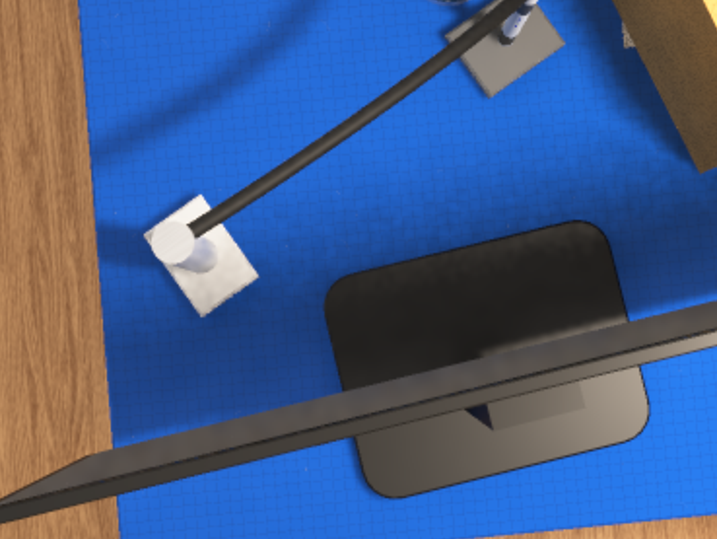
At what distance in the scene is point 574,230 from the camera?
1.219 m

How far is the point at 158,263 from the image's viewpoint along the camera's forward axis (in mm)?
1226

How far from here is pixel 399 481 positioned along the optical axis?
47.72 inches

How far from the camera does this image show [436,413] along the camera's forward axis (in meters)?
0.786

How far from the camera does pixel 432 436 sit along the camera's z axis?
121.3 cm
